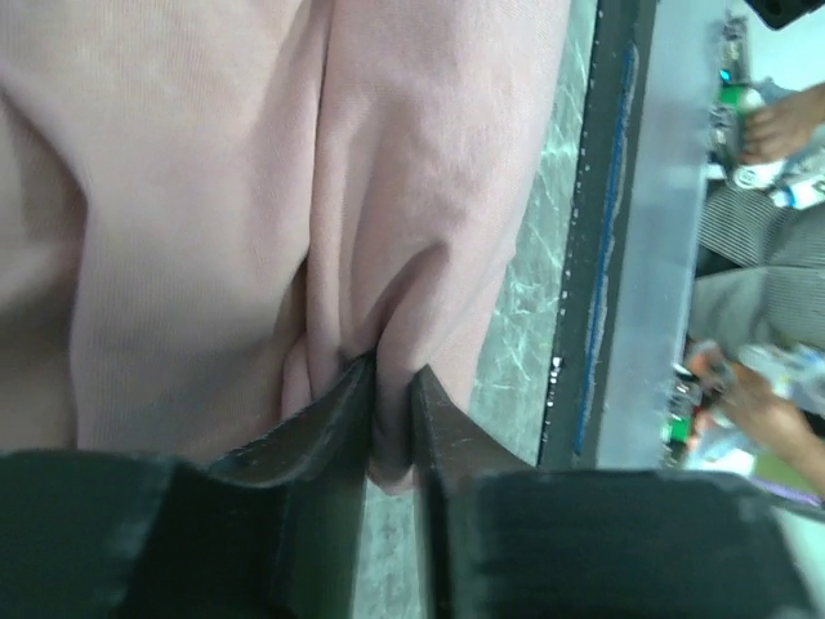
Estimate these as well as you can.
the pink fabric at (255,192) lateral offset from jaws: Left: 3.4 cm
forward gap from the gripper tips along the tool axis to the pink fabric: 2.5 cm
